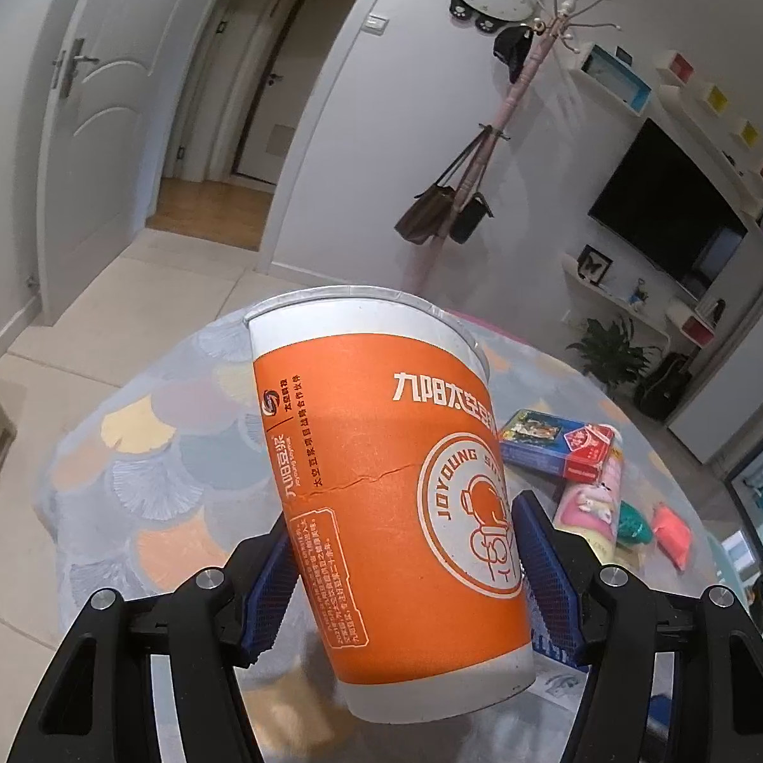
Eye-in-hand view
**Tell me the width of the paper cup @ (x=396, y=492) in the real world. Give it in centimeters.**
~6.0 centimeters

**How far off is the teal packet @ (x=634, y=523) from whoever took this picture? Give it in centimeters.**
~28.0 centimeters

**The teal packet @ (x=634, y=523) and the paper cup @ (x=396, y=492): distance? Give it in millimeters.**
~280 millimeters

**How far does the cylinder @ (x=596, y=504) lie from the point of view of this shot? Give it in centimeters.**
~24.7 centimeters

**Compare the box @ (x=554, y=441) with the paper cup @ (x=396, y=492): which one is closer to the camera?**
The paper cup

